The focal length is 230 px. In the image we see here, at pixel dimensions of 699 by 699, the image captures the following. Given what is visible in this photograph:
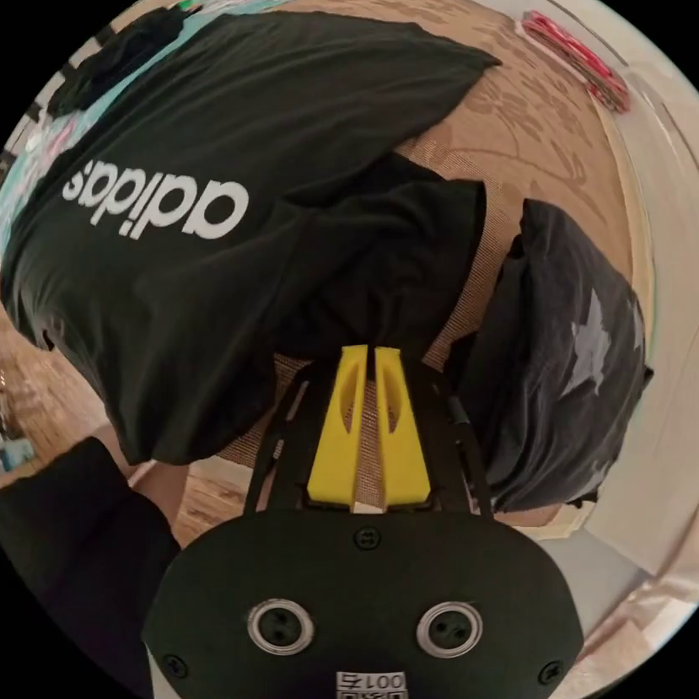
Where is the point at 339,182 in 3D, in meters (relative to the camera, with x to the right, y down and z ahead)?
(-0.009, -0.125, 0.152)

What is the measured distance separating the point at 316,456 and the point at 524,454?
0.13 metres

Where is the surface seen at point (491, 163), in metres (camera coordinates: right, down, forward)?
(0.150, -0.202, 0.178)

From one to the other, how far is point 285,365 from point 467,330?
148mm

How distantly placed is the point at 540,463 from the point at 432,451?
0.399ft

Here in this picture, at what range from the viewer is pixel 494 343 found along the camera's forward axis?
131 millimetres

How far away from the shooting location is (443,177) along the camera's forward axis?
6.80 inches

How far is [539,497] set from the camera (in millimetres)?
128

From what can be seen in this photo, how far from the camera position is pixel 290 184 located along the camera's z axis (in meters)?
0.15

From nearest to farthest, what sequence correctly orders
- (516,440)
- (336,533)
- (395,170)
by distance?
(336,533) → (516,440) → (395,170)

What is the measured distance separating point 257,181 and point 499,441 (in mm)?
239

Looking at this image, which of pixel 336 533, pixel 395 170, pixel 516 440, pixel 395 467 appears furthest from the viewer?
pixel 395 170

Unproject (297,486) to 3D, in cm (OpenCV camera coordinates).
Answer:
(-1.6, 3.9, 6.1)

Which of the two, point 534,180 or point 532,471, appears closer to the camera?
point 532,471

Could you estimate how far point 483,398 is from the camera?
0.420ft

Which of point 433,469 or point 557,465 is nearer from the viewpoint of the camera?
point 433,469

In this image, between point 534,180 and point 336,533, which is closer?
point 336,533

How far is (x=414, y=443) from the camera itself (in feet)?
0.23

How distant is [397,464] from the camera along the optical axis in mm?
66

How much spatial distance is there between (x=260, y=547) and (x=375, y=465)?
0.512 ft

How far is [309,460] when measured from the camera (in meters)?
0.07

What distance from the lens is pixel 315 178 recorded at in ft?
0.49

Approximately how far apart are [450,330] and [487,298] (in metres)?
0.05
